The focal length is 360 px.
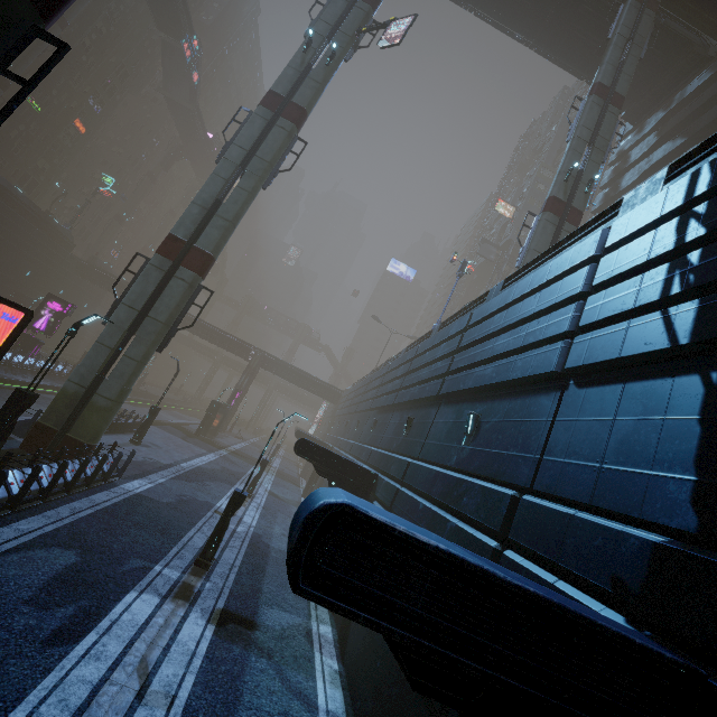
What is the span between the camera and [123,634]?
7383 millimetres

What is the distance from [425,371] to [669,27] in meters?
32.3

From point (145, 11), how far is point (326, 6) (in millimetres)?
53569

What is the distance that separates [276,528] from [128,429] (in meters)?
12.5

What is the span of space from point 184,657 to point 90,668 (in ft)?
6.04

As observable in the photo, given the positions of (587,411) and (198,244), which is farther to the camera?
(198,244)

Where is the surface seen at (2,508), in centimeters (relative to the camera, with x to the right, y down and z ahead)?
(-923, 388, 930)

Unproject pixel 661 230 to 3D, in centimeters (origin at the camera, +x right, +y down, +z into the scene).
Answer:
(512, -217, 605)

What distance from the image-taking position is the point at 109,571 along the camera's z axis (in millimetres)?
9078

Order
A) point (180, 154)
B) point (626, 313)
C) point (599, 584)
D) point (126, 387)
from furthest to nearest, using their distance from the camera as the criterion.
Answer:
point (180, 154) → point (126, 387) → point (626, 313) → point (599, 584)

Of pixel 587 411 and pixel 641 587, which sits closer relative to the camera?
pixel 641 587

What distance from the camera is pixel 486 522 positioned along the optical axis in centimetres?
667

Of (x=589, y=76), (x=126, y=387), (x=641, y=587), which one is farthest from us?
(x=589, y=76)

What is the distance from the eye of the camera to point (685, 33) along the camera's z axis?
84.0 feet

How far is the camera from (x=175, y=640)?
7.94 m

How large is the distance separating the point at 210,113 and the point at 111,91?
99.8 ft

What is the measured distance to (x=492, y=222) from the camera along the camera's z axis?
216 ft

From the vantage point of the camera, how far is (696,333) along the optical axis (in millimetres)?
4559

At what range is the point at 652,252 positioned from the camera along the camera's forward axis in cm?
600

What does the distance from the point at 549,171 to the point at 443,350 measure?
184 feet

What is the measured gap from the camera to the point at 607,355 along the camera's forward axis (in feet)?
19.1

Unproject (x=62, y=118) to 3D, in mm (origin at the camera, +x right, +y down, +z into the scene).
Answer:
(-39210, -31798, 47438)

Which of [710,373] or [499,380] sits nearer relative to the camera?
[710,373]
